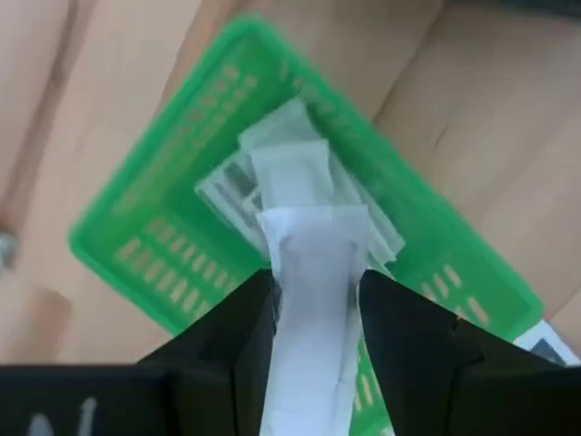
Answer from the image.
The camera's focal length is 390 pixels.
Is the camera closer to the green bin near (x=137, y=244) than to the white sachet near (x=311, y=244)? Yes or no? -> no
distance from camera to pixel (x=475, y=396) in inches? Roughly is fine. -> 2
i need the depth for pixel (x=134, y=360)
(Unit: inches) Roughly is fine. -> 9
